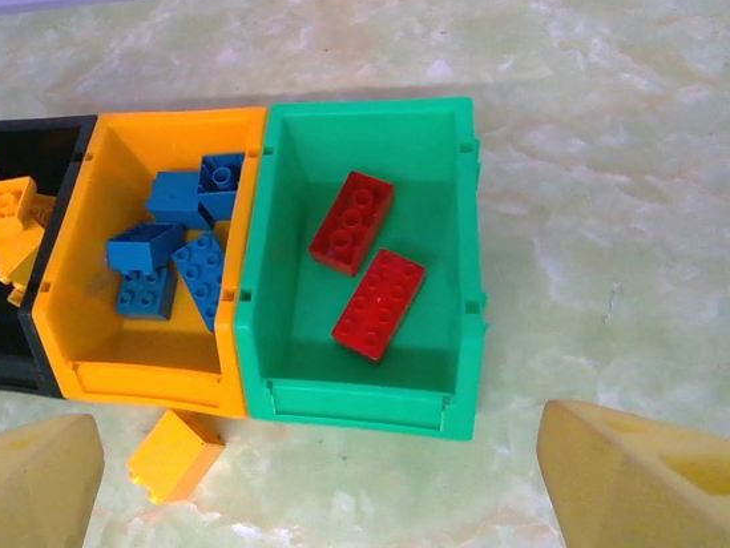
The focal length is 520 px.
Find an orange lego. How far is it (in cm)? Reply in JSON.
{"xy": [178, 451], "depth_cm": 29.0}
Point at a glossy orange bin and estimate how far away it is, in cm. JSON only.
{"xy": [173, 142], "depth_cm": 35.4}
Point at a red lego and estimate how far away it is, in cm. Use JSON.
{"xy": [347, 232], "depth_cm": 33.5}
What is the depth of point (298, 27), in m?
0.454
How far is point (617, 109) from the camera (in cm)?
35.7
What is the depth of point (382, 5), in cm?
44.4
